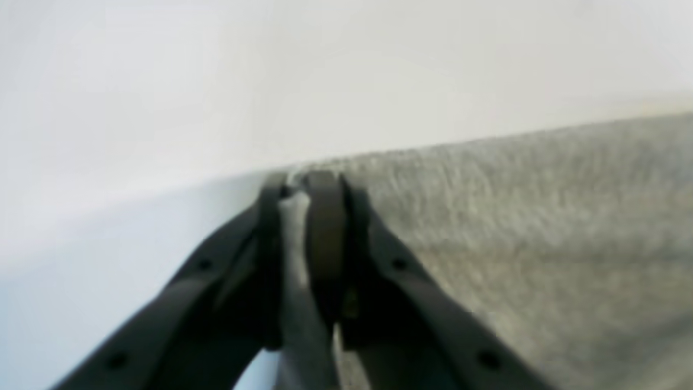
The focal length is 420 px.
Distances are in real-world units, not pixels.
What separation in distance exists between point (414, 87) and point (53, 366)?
154 mm

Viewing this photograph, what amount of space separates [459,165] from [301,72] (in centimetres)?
6.5

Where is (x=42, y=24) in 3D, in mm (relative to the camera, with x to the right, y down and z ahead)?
(-114, -64, 150)

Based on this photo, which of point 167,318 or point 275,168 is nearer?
point 167,318

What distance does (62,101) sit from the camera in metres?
0.143

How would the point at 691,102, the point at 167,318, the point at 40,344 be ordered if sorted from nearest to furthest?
1. the point at 167,318
2. the point at 40,344
3. the point at 691,102

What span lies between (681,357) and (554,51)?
0.370 ft

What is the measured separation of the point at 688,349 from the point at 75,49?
0.233 m

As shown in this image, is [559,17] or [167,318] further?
[559,17]

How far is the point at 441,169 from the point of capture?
141 mm

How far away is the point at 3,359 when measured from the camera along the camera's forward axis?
0.391ft

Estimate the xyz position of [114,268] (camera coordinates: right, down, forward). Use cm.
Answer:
(-7.7, 2.4, 13.0)

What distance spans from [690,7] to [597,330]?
0.134 meters

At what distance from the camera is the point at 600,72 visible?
0.543 ft

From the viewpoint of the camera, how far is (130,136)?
0.466 ft

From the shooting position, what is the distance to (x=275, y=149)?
146mm

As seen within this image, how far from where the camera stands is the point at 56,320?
0.406ft

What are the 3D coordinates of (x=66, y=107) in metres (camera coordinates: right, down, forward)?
(-0.101, -0.032, 0.143)

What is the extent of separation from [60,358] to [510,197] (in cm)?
15.4

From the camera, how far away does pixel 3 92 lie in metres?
0.142

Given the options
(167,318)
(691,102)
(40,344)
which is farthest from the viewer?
(691,102)

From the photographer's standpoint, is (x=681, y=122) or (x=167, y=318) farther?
(x=681, y=122)

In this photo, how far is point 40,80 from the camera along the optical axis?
14.4 centimetres
